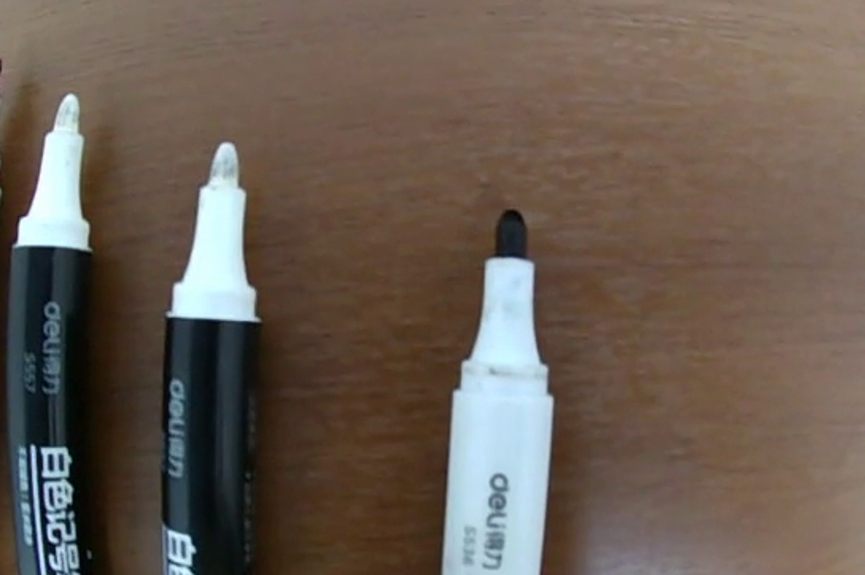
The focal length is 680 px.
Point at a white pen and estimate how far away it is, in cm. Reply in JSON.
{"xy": [503, 405], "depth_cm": 9.3}
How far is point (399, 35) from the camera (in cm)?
10.5
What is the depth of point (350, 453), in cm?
10.6
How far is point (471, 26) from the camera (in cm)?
10.5
